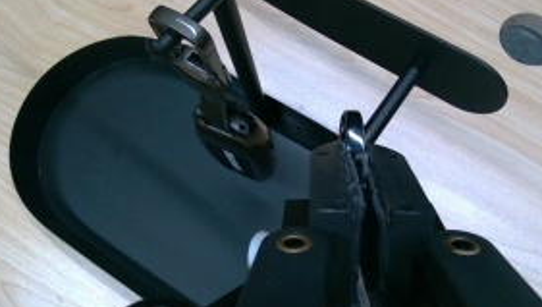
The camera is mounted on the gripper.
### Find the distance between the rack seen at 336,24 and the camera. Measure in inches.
The rack seen at 336,24 sits about 5.1 in away.

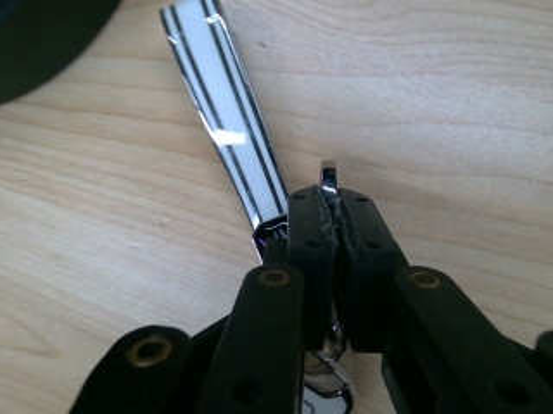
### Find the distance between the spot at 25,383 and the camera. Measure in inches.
The spot at 25,383 sits about 5.3 in away.

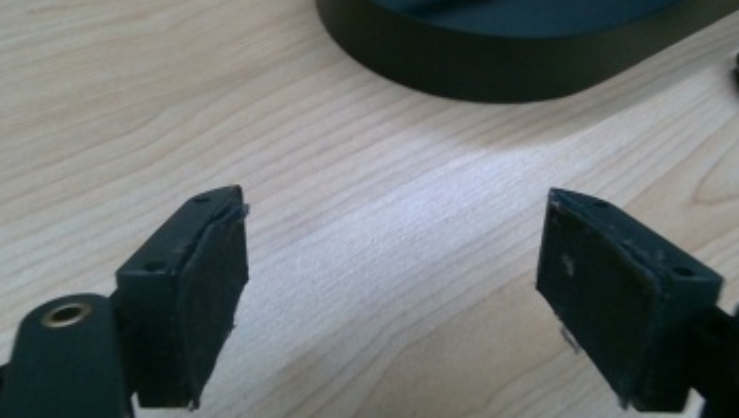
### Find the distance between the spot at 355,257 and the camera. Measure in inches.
The spot at 355,257 sits about 5.5 in away.

